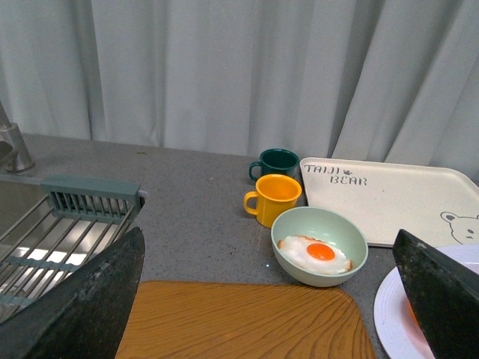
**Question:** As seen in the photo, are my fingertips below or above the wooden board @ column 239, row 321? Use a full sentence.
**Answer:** In the photo, the fingertips are above the wooden board @ column 239, row 321.

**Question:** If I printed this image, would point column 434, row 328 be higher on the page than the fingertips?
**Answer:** No.

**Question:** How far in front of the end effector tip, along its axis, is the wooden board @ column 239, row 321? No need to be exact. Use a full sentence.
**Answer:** Looking down the gripper's axis, the fingertips are behind the wooden board @ column 239, row 321 by 15 cm.

